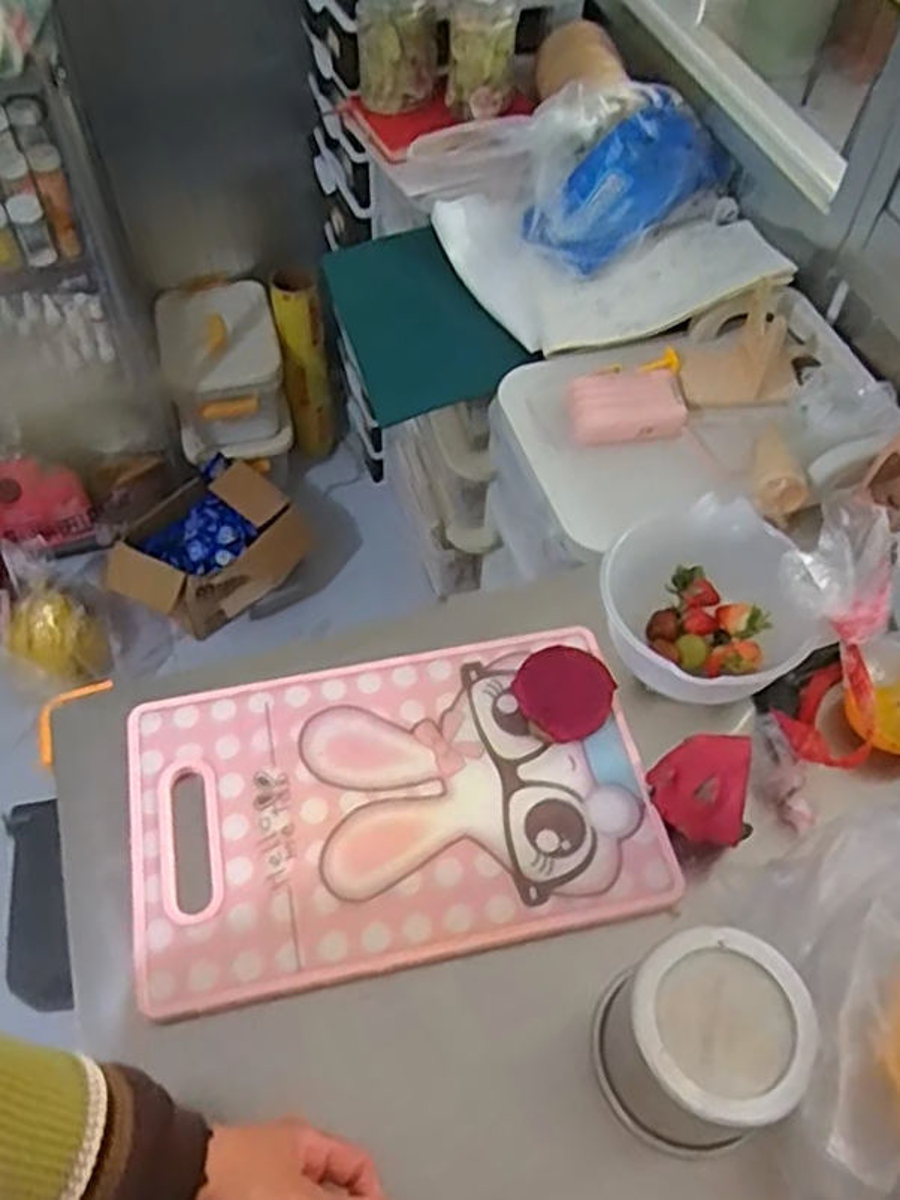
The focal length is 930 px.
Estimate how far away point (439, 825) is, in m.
0.648
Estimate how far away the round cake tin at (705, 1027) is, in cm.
54.3
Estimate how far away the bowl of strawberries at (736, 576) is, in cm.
69.6
